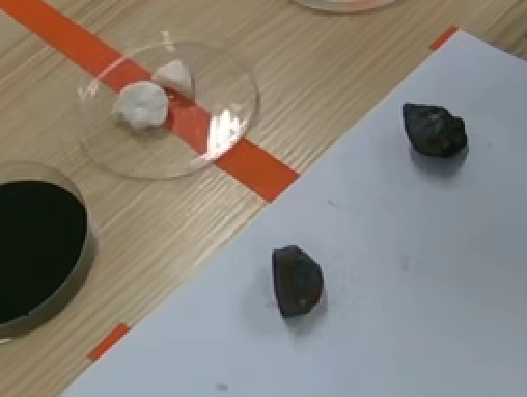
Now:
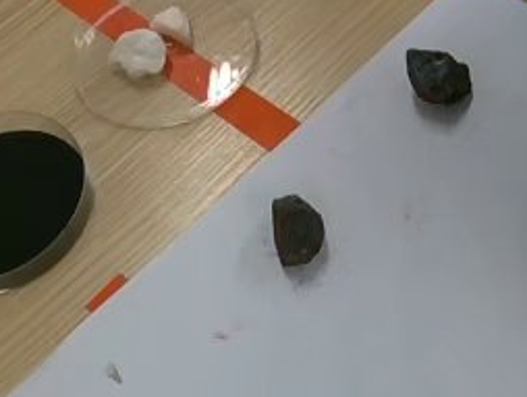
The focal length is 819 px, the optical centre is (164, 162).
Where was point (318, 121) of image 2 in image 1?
[317, 173]
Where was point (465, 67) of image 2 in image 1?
[461, 121]
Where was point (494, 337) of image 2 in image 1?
[492, 389]
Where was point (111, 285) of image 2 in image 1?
[112, 335]
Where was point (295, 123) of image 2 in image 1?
[294, 175]
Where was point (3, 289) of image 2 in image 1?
[5, 338]
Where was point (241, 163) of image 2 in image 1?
[241, 214]
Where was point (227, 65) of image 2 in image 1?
[227, 117]
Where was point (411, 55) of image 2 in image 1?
[408, 109]
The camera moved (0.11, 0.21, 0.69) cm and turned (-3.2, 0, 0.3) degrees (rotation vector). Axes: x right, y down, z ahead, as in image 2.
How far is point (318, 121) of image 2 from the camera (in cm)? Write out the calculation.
Match in image 1: (317, 173)
Lens distortion: small
Without the rotation = (317, 173) rotated by (3.2, 0, -0.3) degrees = (317, 126)
Parallax in y = 126 − 121 = 5 px, too small to triangulate
Depth by eye ≈ 35.5 cm
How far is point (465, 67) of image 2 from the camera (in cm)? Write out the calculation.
Match in image 1: (461, 121)
Lens distortion: small
Without the rotation = (461, 121) rotated by (3.2, 0, -0.3) degrees = (462, 73)
Parallax in y = 73 − 67 = 6 px, too small to triangulate
Depth by eye ≈ 33.9 cm
